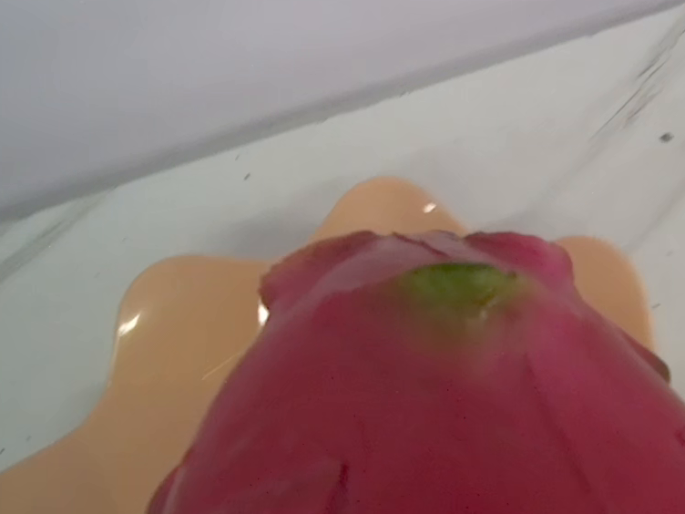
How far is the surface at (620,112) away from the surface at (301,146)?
I get 0.186 m.
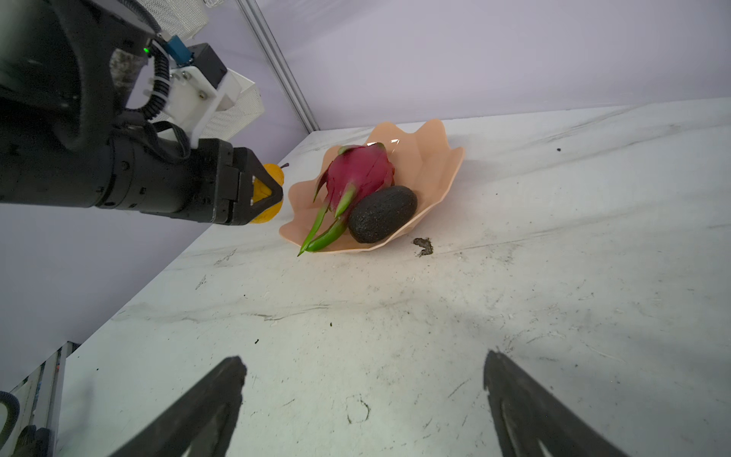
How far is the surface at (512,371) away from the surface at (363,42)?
I get 0.589 m.
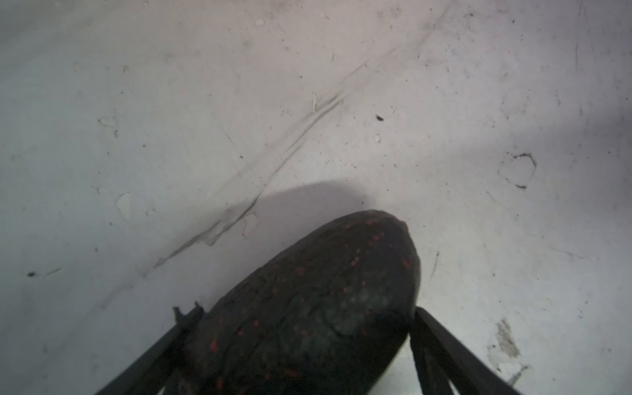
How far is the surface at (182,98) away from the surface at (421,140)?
I get 0.123 m.
